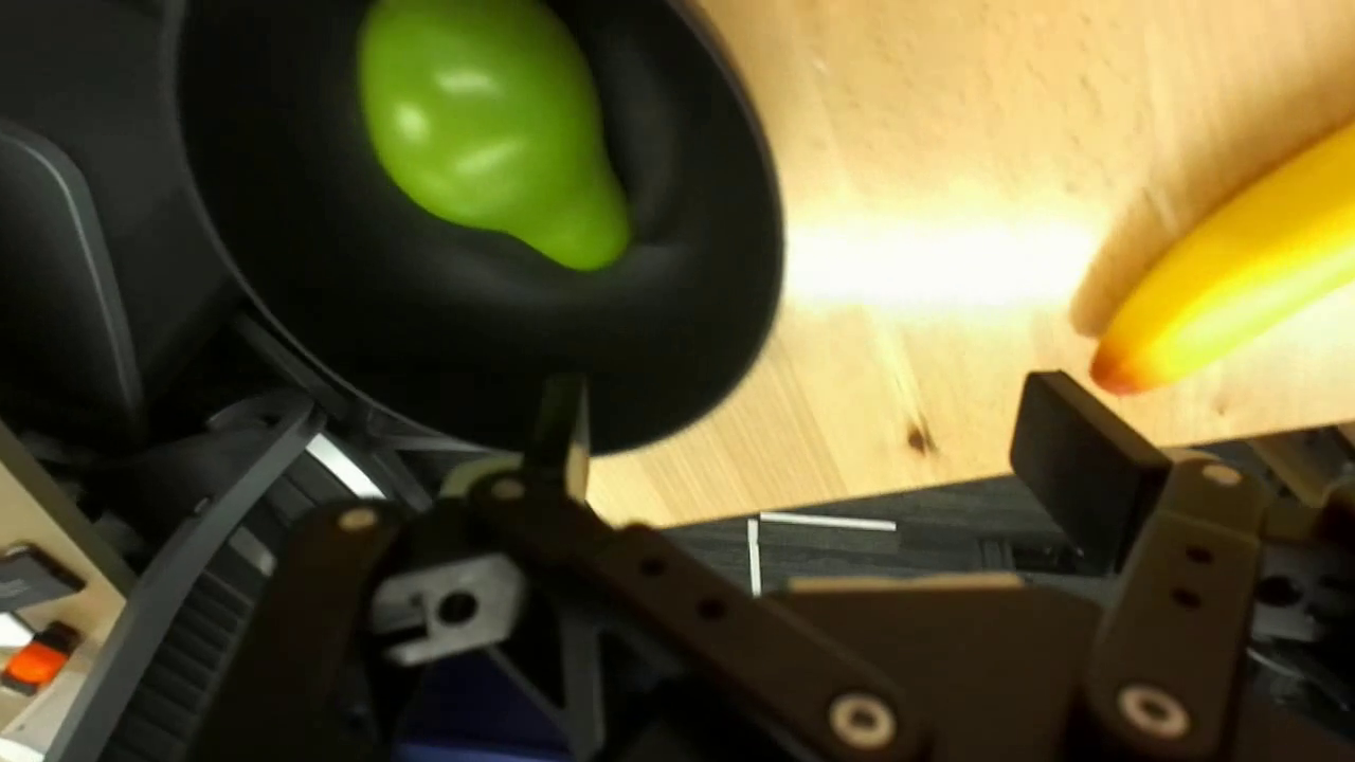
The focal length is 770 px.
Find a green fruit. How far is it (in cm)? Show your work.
Position in the image: (472, 67)
Edge pixels: (380, 163), (597, 105)
Apparent size = sqrt((597 - 380)**2 + (163 - 105)**2) = 225 px
Physical size ~ 6.3 cm
Distance from the camera = focal length * physical size / apparent size = 770 * 6.3 / 225 = 21.6 cm
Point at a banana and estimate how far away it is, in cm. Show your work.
Position in the image: (1263, 260)
Edge pixels: (1206, 222), (1268, 328)
Apparent size = sqrt((1268 - 1206)**2 + (328 - 222)**2) = 123 px
Physical size ~ 3.6 cm
Distance from the camera = focal length * physical size / apparent size = 770 * 3.6 / 123 = 22.5 cm
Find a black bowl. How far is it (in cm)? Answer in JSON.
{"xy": [426, 308], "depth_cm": 27.9}
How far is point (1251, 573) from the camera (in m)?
0.089
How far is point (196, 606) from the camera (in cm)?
94.2
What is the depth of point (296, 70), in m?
0.227
